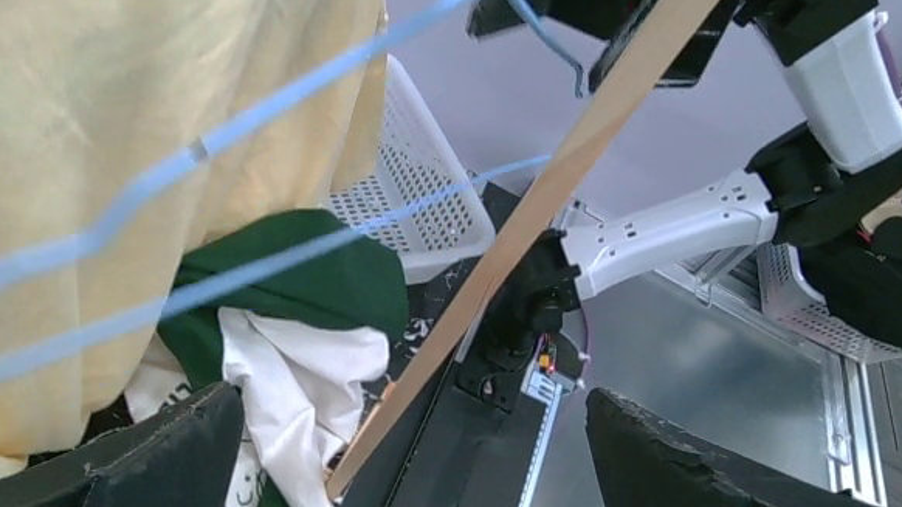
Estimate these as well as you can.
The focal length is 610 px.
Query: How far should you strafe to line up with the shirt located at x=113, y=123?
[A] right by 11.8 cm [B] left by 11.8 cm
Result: [B] left by 11.8 cm
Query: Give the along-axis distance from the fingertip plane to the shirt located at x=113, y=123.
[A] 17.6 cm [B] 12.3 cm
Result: [B] 12.3 cm
